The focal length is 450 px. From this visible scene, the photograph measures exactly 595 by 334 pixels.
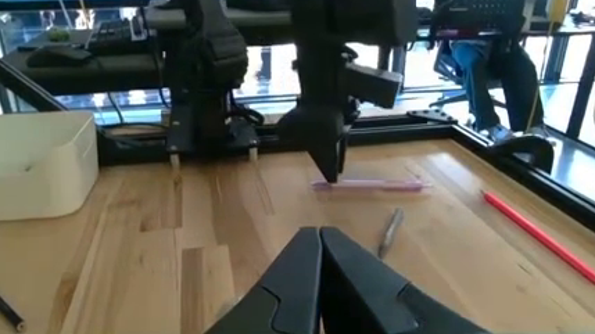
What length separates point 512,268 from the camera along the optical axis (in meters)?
0.406

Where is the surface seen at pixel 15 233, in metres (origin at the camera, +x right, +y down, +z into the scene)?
(-0.289, 0.068, 0.447)

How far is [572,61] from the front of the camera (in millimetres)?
3640

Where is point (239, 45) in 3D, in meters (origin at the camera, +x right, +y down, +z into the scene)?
(-0.076, -0.159, 0.584)

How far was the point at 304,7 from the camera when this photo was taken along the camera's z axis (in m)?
0.469

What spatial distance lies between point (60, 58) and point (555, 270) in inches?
35.19

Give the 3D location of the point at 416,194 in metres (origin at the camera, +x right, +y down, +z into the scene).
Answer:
(0.140, 0.033, 0.538)

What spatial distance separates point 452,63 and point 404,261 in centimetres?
313.2

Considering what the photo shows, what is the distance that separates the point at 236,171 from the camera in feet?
1.945

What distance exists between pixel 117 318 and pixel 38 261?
124mm

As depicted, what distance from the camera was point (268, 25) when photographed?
1043 millimetres

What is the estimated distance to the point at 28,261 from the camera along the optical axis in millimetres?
406

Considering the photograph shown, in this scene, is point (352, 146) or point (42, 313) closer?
point (42, 313)

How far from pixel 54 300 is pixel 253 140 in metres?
0.334

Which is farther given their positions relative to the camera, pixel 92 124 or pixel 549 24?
pixel 549 24

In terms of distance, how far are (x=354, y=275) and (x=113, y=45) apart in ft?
3.331

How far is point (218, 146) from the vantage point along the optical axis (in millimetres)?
621

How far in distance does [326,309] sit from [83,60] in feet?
3.062

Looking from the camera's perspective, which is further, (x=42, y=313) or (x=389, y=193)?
(x=389, y=193)

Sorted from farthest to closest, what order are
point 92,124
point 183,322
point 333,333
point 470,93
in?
point 470,93 > point 92,124 > point 183,322 > point 333,333

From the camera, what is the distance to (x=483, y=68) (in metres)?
2.994

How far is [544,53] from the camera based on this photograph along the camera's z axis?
353.8 centimetres

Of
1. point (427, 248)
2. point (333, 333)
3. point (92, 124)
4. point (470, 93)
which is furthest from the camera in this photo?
point (470, 93)
